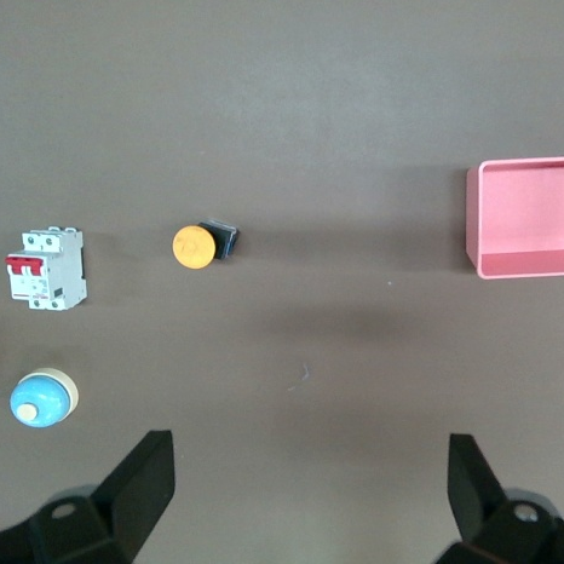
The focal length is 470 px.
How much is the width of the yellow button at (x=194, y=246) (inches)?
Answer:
I'd estimate 1.5 inches.
